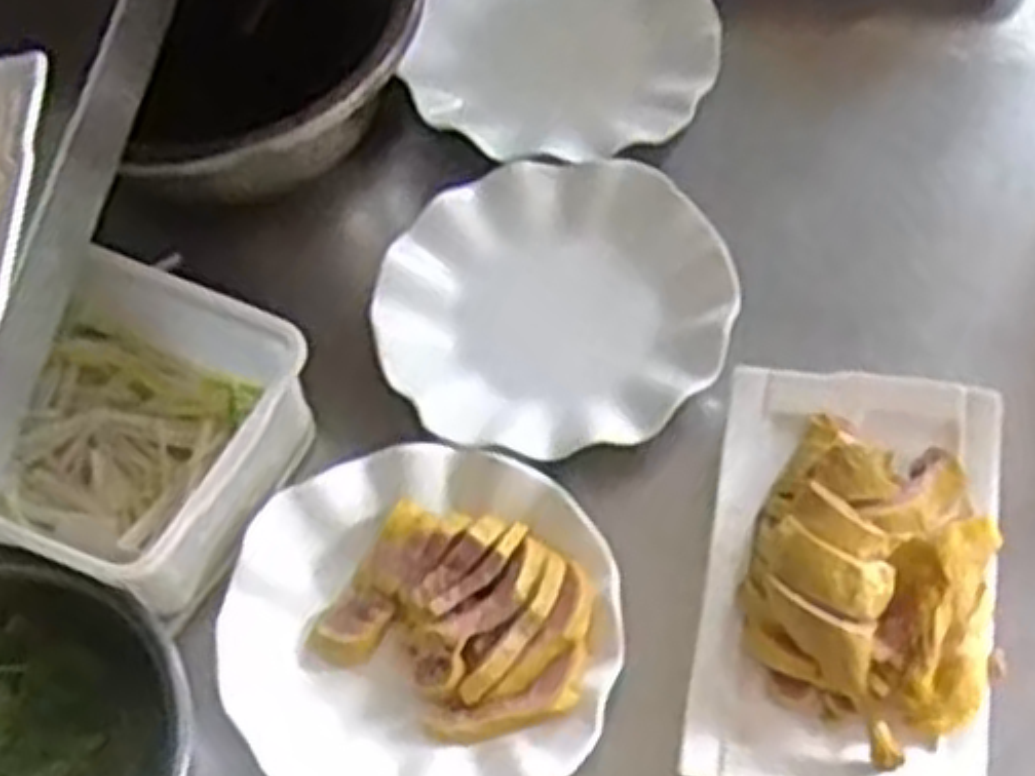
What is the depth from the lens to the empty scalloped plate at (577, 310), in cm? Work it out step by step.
Edge pixels: (370, 310), (740, 310)
Real size across the line of sight ~ 22.0 cm
Size in pixels = 740 - 370 = 370 px
Focal length ~ 1390 px
Depth = focal length * real size / size in pixels = 1390 * 22.0 / 370 = 82.6 cm
